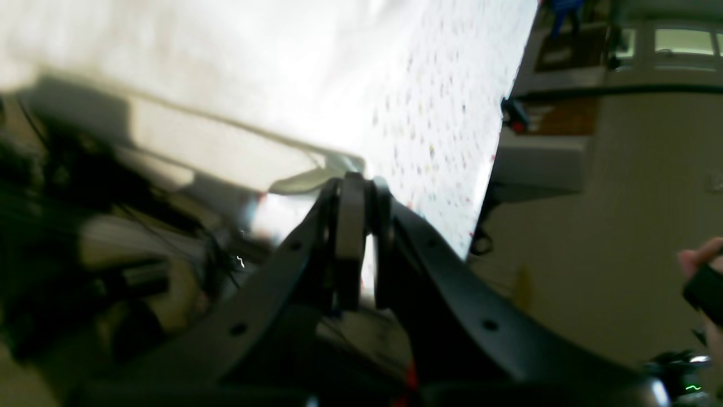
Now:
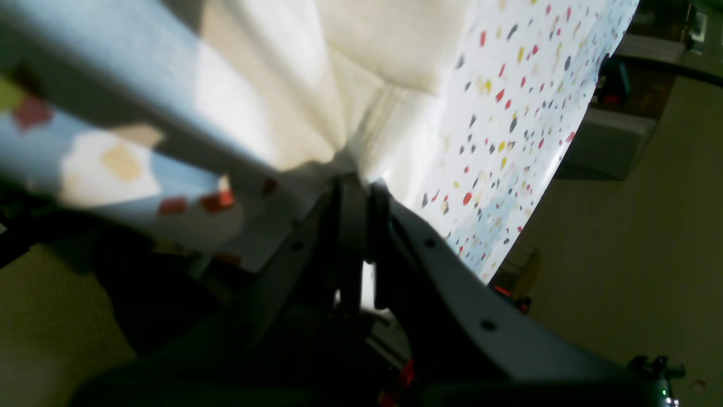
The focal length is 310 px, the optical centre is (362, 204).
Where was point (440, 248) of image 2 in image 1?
on the gripper
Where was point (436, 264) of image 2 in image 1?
on the gripper
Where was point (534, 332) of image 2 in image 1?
on the gripper
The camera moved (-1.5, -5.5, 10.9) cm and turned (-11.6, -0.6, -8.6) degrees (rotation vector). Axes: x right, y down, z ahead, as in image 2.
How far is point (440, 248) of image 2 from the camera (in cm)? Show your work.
In image 1: it moves with the camera, so can't triangulate
Estimated depth ~ 8.0 cm
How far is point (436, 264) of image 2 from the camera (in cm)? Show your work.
In image 1: it moves with the camera, so can't triangulate
Estimated depth ~ 7.3 cm
